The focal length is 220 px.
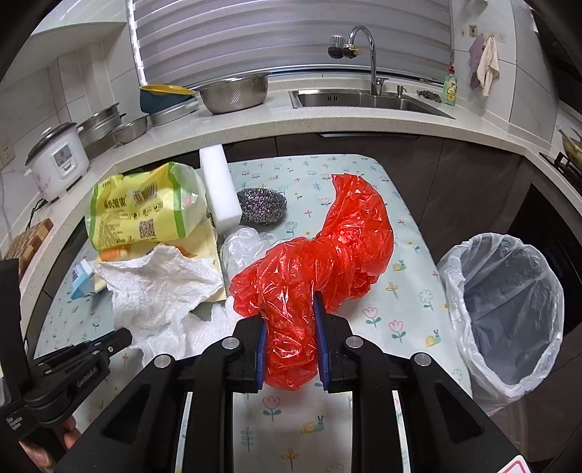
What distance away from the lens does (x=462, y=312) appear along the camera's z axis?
0.18 m

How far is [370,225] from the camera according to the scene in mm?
145

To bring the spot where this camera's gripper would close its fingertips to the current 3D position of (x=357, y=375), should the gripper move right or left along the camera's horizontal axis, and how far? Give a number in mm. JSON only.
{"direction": "right", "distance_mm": 20}

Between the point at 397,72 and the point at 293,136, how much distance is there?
88.4 centimetres

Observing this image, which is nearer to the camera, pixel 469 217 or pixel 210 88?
pixel 210 88

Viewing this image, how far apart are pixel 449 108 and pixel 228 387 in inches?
45.41

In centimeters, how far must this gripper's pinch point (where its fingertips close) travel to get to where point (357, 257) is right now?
5.0

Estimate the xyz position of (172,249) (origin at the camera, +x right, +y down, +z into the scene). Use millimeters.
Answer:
(-109, 4, 187)

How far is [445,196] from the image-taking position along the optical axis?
0.68m

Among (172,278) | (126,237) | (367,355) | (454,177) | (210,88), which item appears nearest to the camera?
(367,355)

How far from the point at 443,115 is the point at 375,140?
382 millimetres

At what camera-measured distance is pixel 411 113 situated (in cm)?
52.9

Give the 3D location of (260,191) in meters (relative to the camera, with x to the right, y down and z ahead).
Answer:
(-0.044, -0.074, 0.307)

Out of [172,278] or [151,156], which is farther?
[151,156]

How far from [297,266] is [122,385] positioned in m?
0.25

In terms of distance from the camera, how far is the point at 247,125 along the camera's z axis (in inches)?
19.30

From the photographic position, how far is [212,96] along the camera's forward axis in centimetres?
58.6

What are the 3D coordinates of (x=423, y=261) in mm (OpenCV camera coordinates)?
(162, 20, 245)

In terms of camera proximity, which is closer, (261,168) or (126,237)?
(126,237)

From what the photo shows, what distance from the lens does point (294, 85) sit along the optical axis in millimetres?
860

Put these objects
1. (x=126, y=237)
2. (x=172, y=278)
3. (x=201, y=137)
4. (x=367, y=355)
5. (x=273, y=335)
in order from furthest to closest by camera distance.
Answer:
(x=201, y=137), (x=126, y=237), (x=172, y=278), (x=273, y=335), (x=367, y=355)

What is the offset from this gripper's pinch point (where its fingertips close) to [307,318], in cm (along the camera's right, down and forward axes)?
(0.6, -0.1, -2.6)

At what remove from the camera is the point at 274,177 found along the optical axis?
16.33 inches

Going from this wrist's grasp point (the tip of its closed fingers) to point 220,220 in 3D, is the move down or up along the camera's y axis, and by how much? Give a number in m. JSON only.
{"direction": "up", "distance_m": 0.064}

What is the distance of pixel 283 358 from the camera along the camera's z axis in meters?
0.10

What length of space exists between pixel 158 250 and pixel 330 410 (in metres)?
0.21

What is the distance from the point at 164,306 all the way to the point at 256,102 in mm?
702
